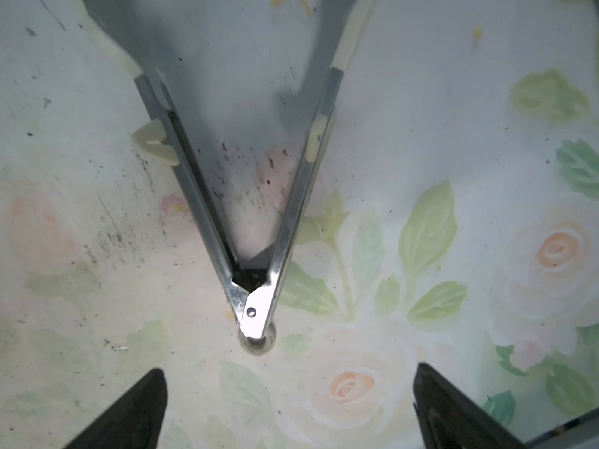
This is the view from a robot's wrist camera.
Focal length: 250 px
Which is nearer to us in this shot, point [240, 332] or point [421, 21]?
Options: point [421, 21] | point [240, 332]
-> point [421, 21]
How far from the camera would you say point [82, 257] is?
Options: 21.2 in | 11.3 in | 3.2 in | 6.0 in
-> 6.0 in
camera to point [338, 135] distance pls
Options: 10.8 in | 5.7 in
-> 5.7 in
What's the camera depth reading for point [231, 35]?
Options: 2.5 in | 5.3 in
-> 5.3 in
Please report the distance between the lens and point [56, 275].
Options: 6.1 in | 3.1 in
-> 6.1 in
